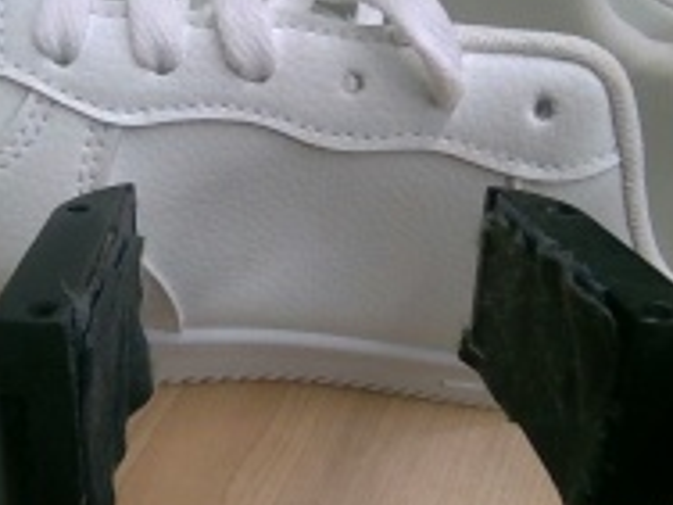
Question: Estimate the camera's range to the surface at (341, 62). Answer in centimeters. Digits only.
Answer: 12.1

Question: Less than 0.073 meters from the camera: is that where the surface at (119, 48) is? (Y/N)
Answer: N

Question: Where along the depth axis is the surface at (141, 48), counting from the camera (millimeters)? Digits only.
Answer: 113

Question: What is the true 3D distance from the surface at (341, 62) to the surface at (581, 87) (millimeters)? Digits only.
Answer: 39

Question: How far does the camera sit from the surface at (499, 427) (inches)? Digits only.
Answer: 9.1

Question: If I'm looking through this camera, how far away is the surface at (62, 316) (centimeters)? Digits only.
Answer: 7.1

